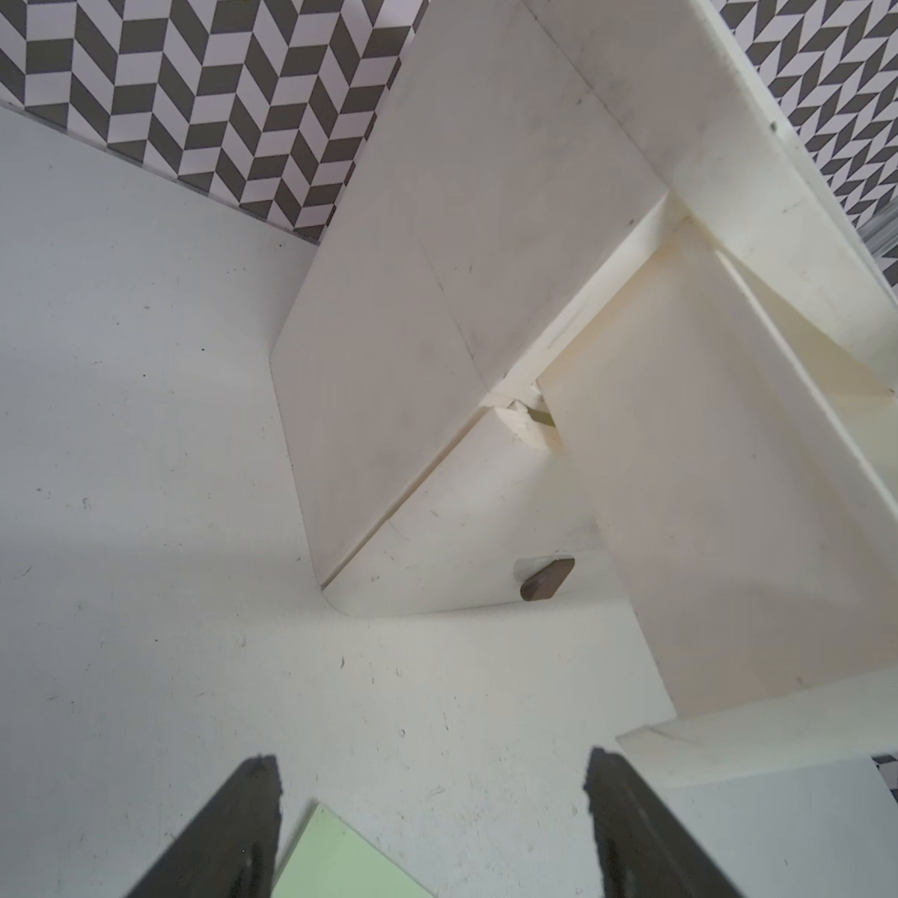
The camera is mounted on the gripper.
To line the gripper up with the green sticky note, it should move 2.9 centimeters left and 15.3 centimeters down.
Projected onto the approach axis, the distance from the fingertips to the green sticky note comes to 6.0 centimeters.
